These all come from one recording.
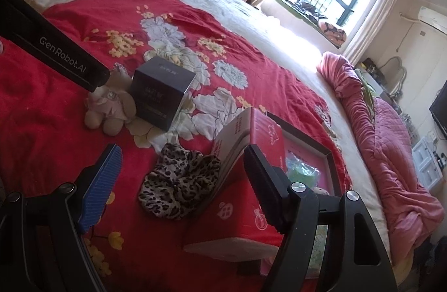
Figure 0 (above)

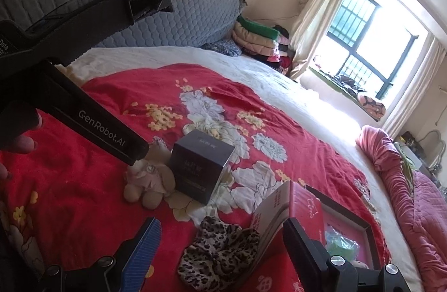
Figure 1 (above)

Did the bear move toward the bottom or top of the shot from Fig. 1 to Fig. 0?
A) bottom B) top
B
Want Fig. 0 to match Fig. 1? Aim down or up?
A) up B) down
A
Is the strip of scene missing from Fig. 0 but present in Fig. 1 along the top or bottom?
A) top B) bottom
A
